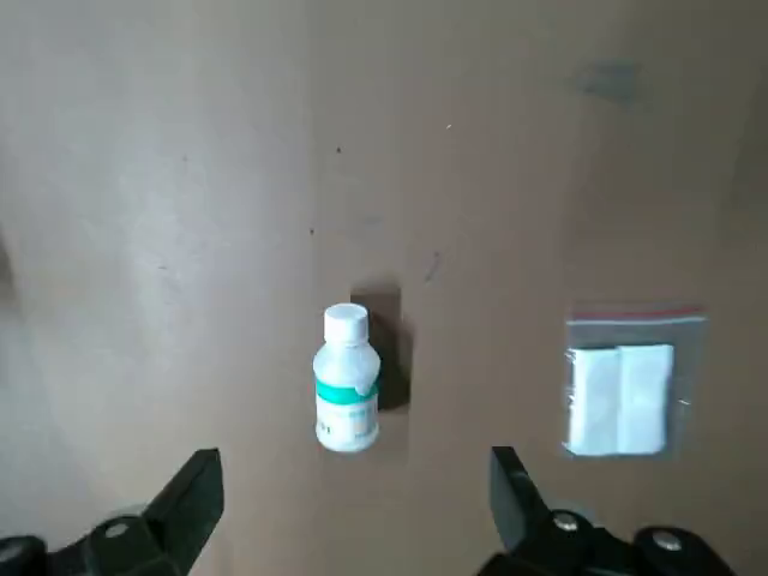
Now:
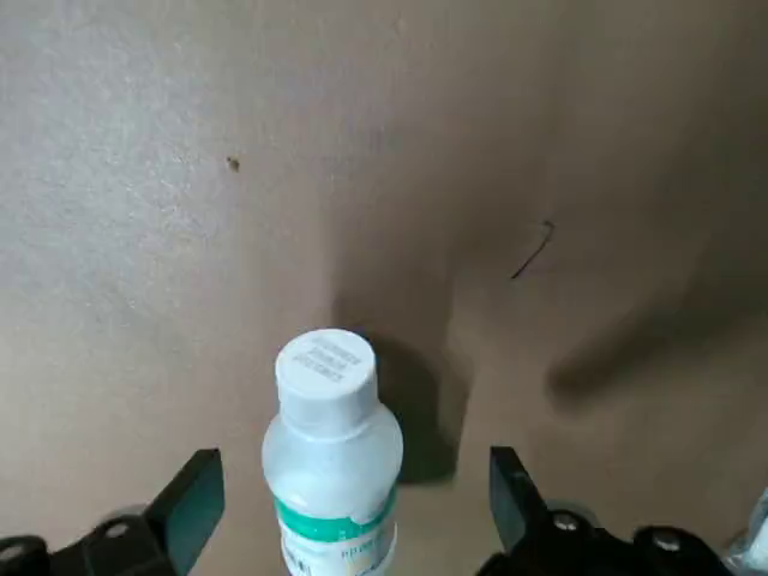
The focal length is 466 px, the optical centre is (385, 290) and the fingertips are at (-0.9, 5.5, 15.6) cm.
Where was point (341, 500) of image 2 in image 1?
[350, 376]
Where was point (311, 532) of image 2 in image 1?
[334, 398]
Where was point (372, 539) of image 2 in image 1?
[365, 410]
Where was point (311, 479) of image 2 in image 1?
[335, 365]
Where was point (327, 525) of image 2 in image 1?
[342, 392]
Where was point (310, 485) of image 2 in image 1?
[334, 368]
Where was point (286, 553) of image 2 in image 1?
[318, 426]
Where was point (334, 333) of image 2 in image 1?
[349, 302]
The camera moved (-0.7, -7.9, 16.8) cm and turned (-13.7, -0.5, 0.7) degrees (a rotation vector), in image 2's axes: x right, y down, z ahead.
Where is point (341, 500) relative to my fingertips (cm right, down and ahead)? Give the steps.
Match in image 1: (350, 376)
Lens distortion: small
Corrected for the turn = (350, 376) rotated by (13.7, 0.5, -0.7) degrees = (355, 264)
Parallax in y = 264 − 500 = -236 px
Pixels from centre = 264 − 290 = -26 px
Depth = (focal length × move down − pixels from centre × move ahead) / parallax = (466 × (-7.9) − (-26) × 16.8) / (-236) = (-3681.4 − (-436.8)) / (-236) = -3244.6 / (-236) = 13.7 cm
Right of the camera = (x − centre x) × depth / focal length = (341 − 385) × 13.7 / 466 = -1.3 cm
Down from the camera = (y − centre y) × depth / focal length = (500 − 290) × 13.7 / 466 = 6.2 cm
Offset = (right, down, depth) − fingertips = (-1.3, 6.2, 13.7) − (-0.9, 5.5, 15.6) = (-0.4, 0.7, -1.9) cm
Between the fingers? yes
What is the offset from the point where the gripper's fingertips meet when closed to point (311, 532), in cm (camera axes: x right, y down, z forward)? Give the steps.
Match in image 1: (334, 398)
Lens distortion: small
Corrected for the turn = (334, 398) rotated by (13.7, 0.5, -0.7) degrees = (340, 285)
Parallax in y = 285 − 532 = -247 px
Pixels from centre = 285 − 290 = -5 px
Depth = (focal length × move down − pixels from centre × move ahead) / parallax = (466 × (-7.9) − (-5) × 16.8) / (-247) = (-3681.4 − (-84)) / (-247) = -3597.4 / (-247) = 14.6 cm
Right of the camera = (x − centre x) × depth / focal length = (311 − 385) × 14.6 / 466 = -2.3 cm
Down from the camera = (y − centre y) × depth / focal length = (532 − 290) × 14.6 / 466 = 7.6 cm
Offset = (right, down, depth) − fingertips = (-2.3, 7.6, 14.6) − (-0.9, 5.5, 15.6) = (-1.4, 2.1, -1.0) cm
Between the fingers? no
